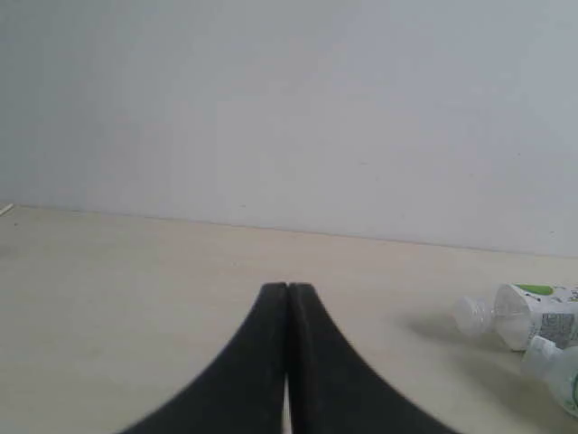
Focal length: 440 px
The 3D distance between the white-green bottle at 533,312 and the spot at 40,332 comes to five hundred millimetres.
In the comparison between the spot at 40,332 and the spot at 339,254, the closer to the camera is the spot at 40,332.
Looking at the spot at 263,376 and the spot at 28,334, what sits nearer the lens is the spot at 263,376.
The white-green bottle at 533,312 lies at roughly four hundred sixty-nine millimetres from the camera.
Measured from the camera, the spot at 413,80 is six hundred thirty-four millimetres away.
Relative to the camera, the spot at 28,326 sits at a depth of four hundred forty-four millimetres.
Straight-line distance, the spot at 28,334 to the spot at 413,80: five hundred fifty-nine millimetres.
